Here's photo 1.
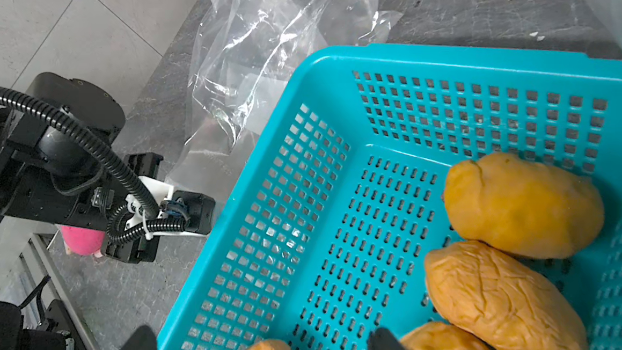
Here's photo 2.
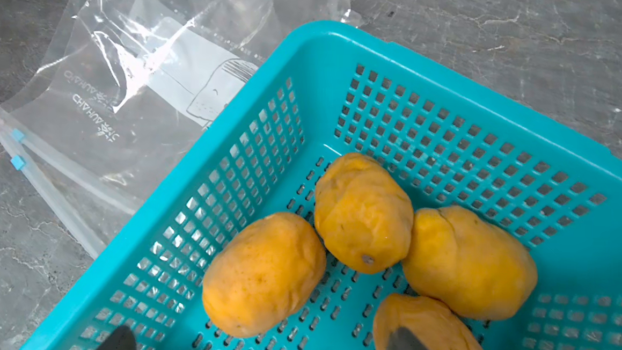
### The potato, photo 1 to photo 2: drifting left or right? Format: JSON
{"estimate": "left"}

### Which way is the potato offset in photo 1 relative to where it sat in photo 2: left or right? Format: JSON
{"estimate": "right"}

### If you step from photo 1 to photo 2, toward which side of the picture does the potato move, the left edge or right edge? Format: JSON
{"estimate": "left edge"}

